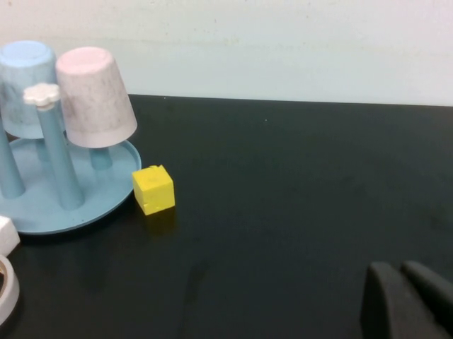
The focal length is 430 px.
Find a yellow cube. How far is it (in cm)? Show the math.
Location: (153, 189)
Endpoints: (147, 167), (160, 212)
Size in the image = sqrt((160 - 147)**2 + (212 - 167)**2) = 47 px
Physical size ~ 4.4 cm
Distance = focal length * physical size / size in the image = 430 * 4.4 / 47 = 40.3 cm
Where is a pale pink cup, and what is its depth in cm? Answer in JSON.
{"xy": [95, 97], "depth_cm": 36.5}
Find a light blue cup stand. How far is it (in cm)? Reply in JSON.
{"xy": [78, 208], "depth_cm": 38.9}
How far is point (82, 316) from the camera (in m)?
0.313
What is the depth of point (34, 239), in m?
0.368
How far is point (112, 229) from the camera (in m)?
0.378
